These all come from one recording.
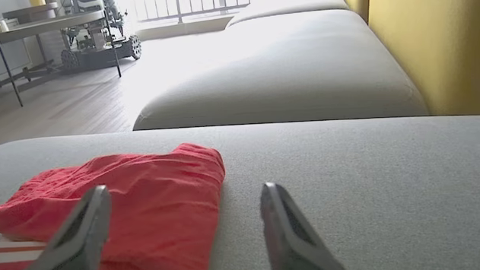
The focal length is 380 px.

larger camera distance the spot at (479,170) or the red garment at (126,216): The spot at (479,170)
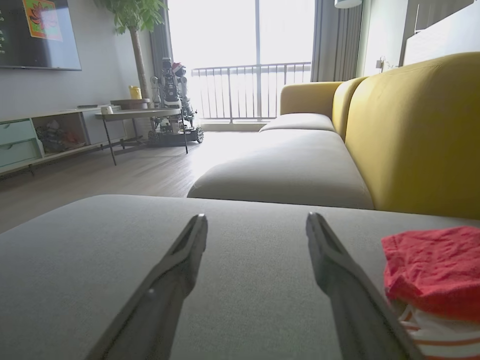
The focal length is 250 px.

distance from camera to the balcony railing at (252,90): 3636 mm
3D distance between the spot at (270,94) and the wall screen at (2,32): 2848 mm
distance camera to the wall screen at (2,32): 1894 mm
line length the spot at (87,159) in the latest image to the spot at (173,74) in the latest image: 1302 mm
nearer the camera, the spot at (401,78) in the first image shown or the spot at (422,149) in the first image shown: The spot at (422,149) in the first image shown
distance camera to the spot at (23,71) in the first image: 2676 mm
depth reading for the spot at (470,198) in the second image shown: 489 mm
